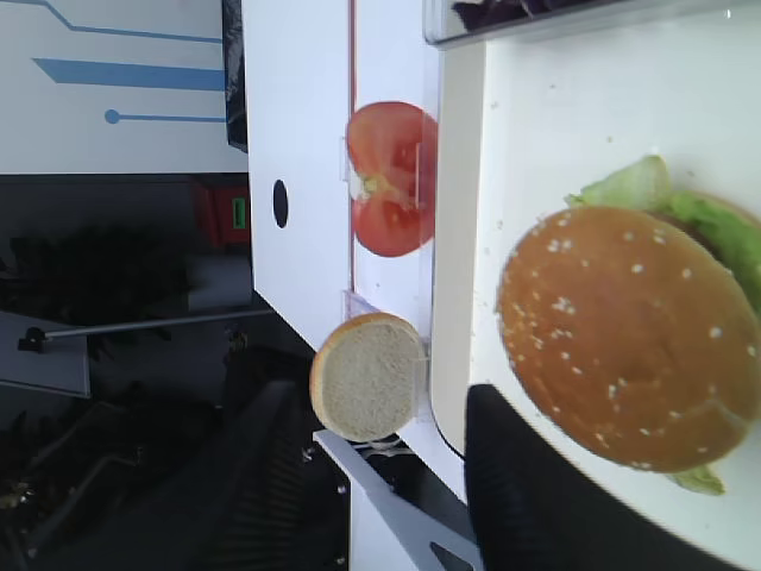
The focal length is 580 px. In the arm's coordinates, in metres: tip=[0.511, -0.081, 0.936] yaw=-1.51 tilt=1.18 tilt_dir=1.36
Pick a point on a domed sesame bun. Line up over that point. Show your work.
Domed sesame bun: pixel (630, 332)
Spot straight below the gripper: (735, 370)
Gap right in the image: about -0.023 m
Gap up in the image: about 0.007 m
Image right, in the arm's axes = (cos(yaw), sin(yaw)) = (cos(-1.51), sin(-1.51)) = (0.061, -0.998)
Image up, in the arm's axes = (-sin(yaw), cos(yaw)) = (0.998, 0.061)
Move = gap right * image right + gap up * image up = -0.023 * (0.061, -0.998) + 0.007 * (0.998, 0.061) = (0.006, 0.023) m
Target = tip + move = (0.511, -0.081) + (0.006, 0.023) = (0.517, -0.058) m
Length of the move = sqrt(0.006^2 + 0.023^2) = 0.024 m
Already lined up (within 0.02 m)? 0.024 >= 0.02, so no
